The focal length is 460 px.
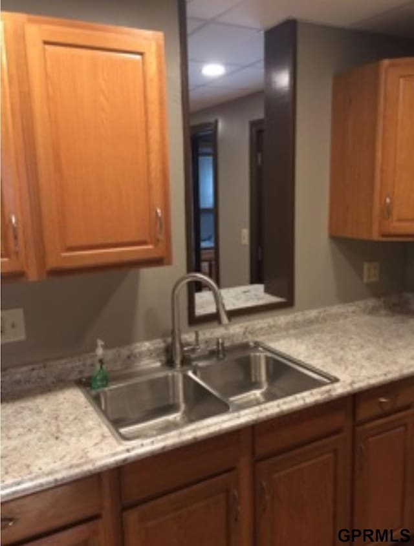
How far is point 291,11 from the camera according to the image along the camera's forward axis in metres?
2.01

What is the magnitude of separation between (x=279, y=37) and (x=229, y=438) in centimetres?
182

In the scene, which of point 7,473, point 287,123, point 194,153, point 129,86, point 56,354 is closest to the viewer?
point 7,473

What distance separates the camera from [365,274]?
2.53 meters

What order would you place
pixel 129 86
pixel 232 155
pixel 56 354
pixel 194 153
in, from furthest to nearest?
pixel 194 153
pixel 232 155
pixel 56 354
pixel 129 86

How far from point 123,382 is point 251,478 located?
1.91ft

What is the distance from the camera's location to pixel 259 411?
149 cm

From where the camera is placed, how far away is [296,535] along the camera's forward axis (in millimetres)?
1701

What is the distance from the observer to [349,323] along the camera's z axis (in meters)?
2.41

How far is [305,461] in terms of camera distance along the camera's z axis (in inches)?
66.2

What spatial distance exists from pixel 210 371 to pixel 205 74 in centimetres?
204

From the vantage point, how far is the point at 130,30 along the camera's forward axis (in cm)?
140

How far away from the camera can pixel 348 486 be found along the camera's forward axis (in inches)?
71.2

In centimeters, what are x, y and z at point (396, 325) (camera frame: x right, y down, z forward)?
(97, 27, 234)

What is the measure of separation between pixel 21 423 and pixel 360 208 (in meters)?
1.70

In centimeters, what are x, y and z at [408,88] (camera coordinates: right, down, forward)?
(88, -80, 200)

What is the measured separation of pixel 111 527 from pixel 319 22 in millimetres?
2249

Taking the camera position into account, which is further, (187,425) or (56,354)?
(56,354)

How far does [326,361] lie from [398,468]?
549mm

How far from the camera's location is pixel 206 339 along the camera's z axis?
2.08 meters

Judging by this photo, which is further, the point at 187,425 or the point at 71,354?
the point at 71,354

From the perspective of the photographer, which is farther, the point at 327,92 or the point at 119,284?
the point at 327,92

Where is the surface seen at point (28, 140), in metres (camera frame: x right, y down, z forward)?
(-0.50, -0.37, 1.28)
